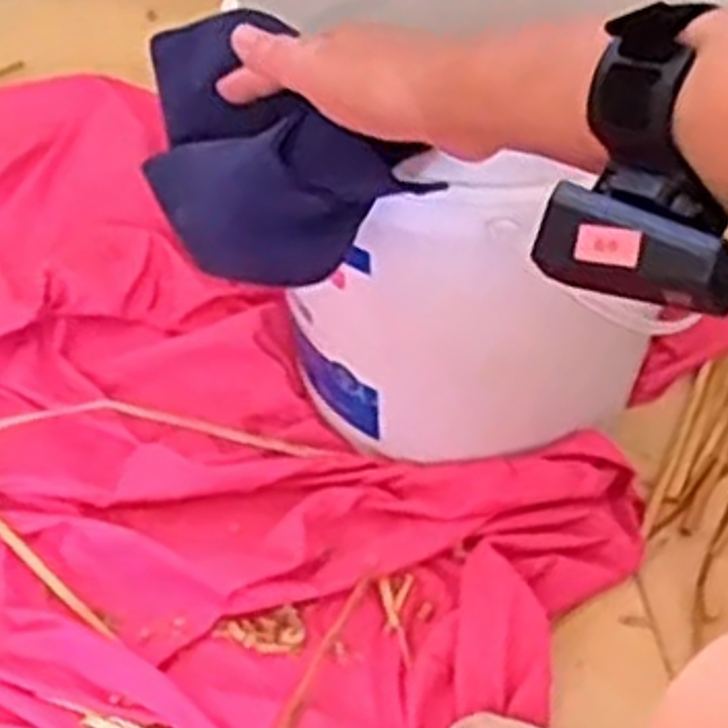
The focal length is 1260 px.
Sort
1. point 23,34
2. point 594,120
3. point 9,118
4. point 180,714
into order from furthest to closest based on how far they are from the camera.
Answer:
point 23,34
point 9,118
point 180,714
point 594,120

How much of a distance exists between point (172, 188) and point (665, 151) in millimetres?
295

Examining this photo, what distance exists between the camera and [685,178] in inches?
16.42

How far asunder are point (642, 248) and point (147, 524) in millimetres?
493

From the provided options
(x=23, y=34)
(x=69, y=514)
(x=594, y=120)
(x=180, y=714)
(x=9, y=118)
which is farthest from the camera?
(x=23, y=34)

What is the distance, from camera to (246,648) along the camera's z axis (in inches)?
31.17

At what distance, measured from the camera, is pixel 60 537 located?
820 millimetres

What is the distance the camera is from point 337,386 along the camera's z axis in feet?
2.682

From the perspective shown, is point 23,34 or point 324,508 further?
point 23,34

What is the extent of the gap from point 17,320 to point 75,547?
0.196m

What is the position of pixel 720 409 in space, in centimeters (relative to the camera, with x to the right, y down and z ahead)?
(25.0, 3.2, 88.8)

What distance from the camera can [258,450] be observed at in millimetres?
866

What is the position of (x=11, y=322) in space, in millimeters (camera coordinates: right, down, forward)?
(-259, -30, 919)

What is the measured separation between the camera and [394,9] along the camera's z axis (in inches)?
30.68

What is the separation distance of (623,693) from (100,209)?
1.746ft

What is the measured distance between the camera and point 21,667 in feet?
2.525

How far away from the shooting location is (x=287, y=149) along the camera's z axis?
0.556m

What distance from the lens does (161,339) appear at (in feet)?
3.072

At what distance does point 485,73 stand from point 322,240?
0.532 feet

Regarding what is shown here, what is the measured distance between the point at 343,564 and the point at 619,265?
423 millimetres

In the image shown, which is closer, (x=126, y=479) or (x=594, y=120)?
(x=594, y=120)

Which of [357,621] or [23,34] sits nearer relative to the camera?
[357,621]

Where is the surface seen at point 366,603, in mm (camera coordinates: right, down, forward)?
(1, 152, 798)
